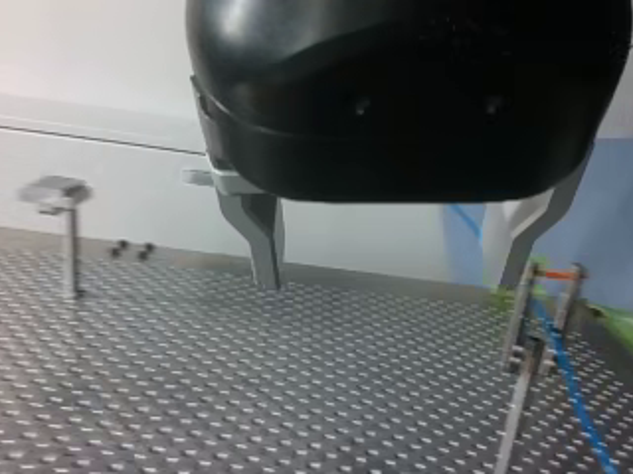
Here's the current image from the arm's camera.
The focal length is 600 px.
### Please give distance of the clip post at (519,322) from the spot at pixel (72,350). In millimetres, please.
349 mm

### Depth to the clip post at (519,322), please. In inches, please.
12.3 in

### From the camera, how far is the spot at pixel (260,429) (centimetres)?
41.5 cm

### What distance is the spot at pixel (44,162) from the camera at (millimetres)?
1169 mm

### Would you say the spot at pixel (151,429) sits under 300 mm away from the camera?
no

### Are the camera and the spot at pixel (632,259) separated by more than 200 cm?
no

